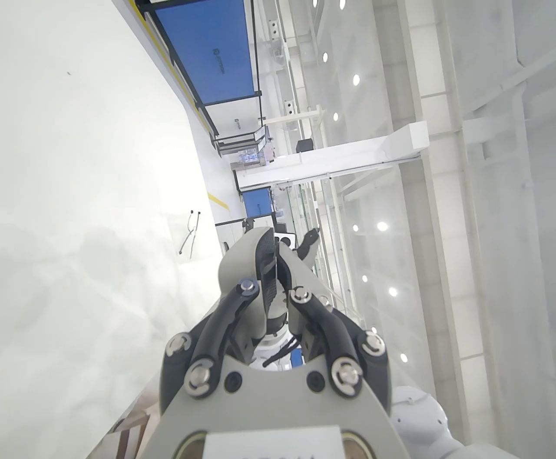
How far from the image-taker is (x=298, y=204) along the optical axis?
184.30 inches

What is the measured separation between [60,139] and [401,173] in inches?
151.91

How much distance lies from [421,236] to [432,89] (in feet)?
6.78

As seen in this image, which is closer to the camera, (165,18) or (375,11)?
(165,18)

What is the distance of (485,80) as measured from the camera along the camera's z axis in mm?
2314

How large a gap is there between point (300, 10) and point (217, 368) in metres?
6.01

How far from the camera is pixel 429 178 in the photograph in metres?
2.70

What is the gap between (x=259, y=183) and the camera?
3230mm

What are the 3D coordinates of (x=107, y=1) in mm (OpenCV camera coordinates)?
(-253, -353, 297)

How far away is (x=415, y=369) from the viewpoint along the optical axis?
3.43 m

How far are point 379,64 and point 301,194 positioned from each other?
2.56 m

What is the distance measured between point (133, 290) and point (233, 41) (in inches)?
91.93

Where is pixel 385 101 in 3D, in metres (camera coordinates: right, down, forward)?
(1.770, -2.084, 3.056)

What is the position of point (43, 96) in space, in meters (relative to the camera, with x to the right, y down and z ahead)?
(-0.208, -0.124, 0.177)

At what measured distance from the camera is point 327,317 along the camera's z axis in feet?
0.25

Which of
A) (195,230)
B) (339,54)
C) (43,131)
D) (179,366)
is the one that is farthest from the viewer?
(339,54)

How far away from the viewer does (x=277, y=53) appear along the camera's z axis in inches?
148.88

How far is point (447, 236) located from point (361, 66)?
10.071ft

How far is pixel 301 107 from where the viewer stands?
13.639 ft

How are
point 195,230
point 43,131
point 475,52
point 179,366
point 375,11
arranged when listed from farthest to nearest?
point 375,11
point 475,52
point 195,230
point 43,131
point 179,366

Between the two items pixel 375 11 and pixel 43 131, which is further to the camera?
pixel 375 11

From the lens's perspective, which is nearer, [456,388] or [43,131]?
[43,131]

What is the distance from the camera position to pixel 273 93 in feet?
12.82
